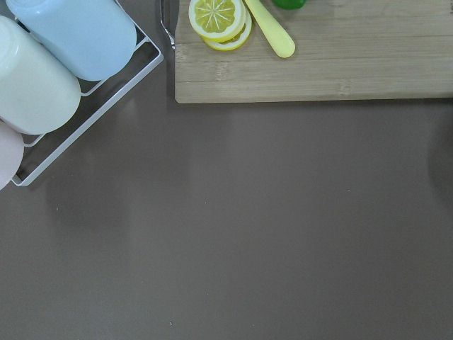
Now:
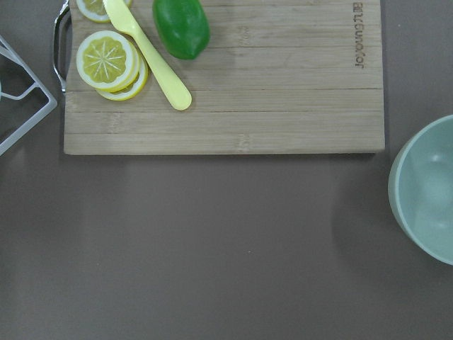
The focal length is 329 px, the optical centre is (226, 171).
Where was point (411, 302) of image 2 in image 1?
out of view
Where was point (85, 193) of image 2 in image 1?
[193, 139]
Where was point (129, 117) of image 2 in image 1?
[235, 66]
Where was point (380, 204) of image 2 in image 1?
out of view
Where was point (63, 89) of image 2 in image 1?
[172, 42]
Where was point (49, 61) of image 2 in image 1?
[155, 19]
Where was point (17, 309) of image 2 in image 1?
[130, 248]
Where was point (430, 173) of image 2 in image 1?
out of view
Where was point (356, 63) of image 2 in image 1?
[451, 11]
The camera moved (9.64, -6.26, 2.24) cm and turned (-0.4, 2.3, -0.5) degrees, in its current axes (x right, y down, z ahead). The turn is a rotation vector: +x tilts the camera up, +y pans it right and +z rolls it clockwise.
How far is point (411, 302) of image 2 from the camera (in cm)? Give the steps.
Match in image 1: out of view, so can't triangulate
Depth by eye ≈ 34.1 cm
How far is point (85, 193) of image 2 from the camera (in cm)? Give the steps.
Match in image 1: (193, 139)
Lens distortion: small
With the camera's turn undone = (193, 139) rotated by (0.4, -2.3, 0.5) degrees = (180, 136)
Disparity in x = 180 − 85 = 95 px
Pixels from centre = 180 − 226 = -46 px
Depth = (focal length × move right − pixels from centre × move ahead) / disparity = (329 × 9.64 − (-46) × 2.24) / 95 = (3171.56 − (-103.04)) / 95 = 3274.6 / 95 = 34.5 cm
